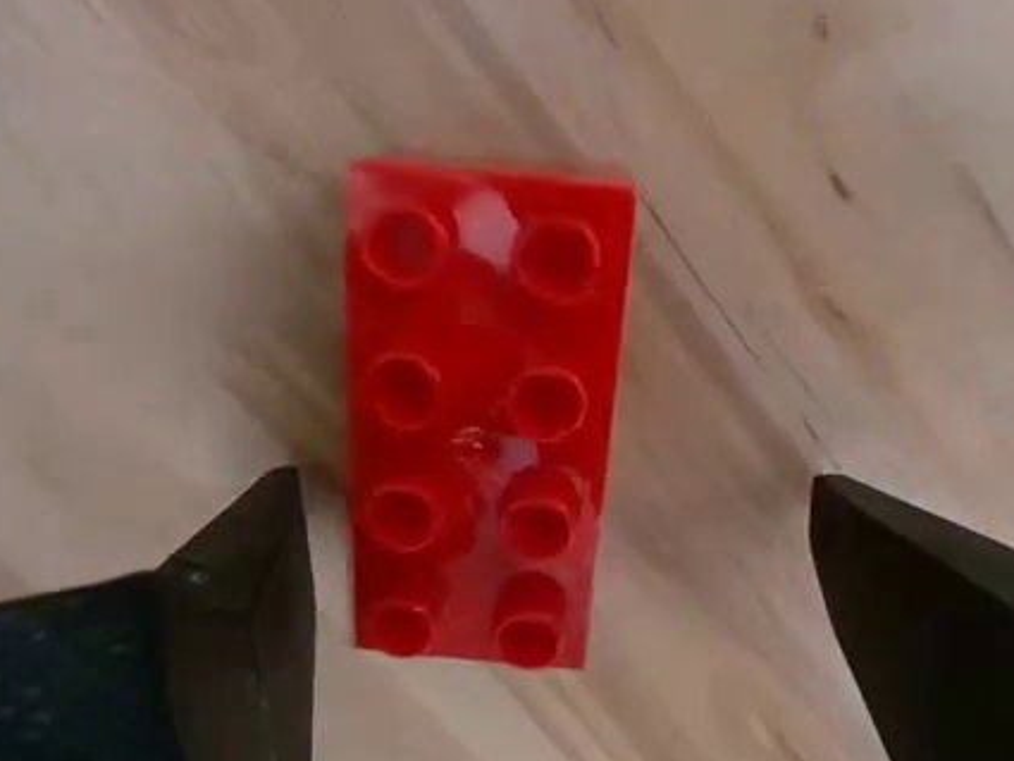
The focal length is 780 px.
The real width of the red block is roughly 32mm.
